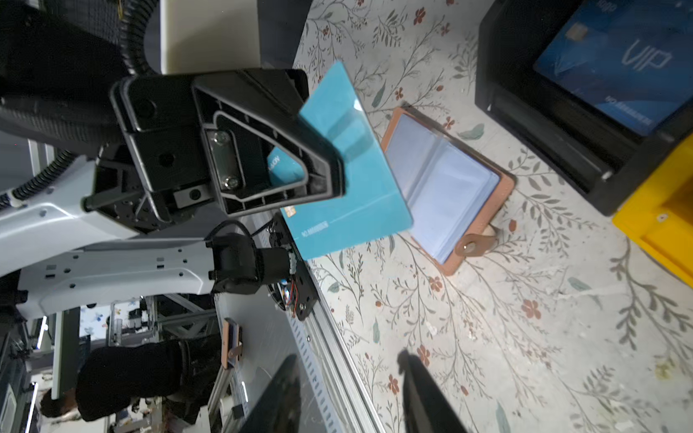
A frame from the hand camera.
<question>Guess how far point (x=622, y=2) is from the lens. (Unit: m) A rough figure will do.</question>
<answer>About 0.16 m.</answer>
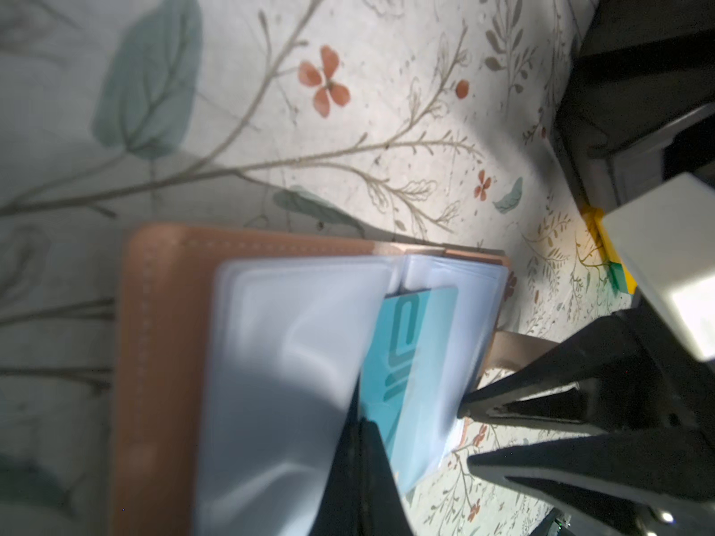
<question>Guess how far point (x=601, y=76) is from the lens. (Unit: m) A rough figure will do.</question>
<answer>About 0.15 m.</answer>
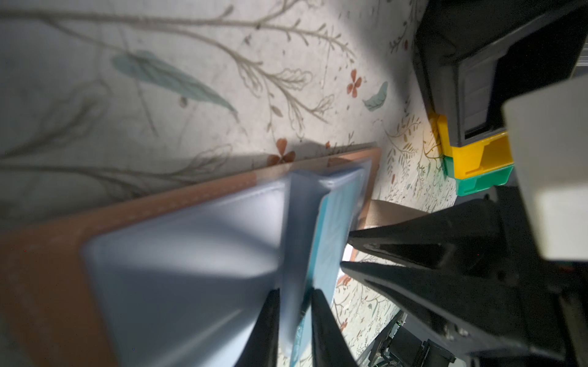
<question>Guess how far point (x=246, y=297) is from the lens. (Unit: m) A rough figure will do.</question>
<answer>About 0.09 m.</answer>
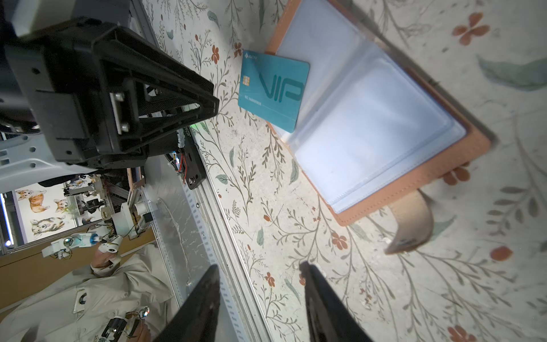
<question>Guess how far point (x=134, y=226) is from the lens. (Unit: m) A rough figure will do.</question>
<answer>About 0.86 m.</answer>
